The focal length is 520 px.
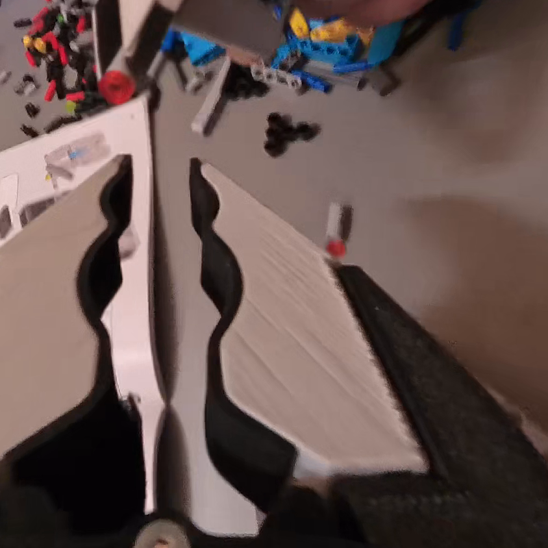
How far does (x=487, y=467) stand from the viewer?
0.073m

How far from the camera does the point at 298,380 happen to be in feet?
0.257

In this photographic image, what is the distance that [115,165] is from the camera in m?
0.117

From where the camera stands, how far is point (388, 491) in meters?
0.068

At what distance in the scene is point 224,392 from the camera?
0.246 feet

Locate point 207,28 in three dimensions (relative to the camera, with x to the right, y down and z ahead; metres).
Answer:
(-0.021, -0.077, 0.154)

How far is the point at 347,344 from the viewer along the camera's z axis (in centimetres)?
8.5

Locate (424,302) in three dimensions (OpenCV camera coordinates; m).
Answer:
(0.060, 0.010, 0.241)

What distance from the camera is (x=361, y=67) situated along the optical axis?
0.273m

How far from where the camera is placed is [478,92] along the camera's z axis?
0.256m

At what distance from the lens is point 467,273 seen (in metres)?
0.239

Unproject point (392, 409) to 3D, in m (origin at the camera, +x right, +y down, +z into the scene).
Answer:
(0.015, 0.017, 0.077)
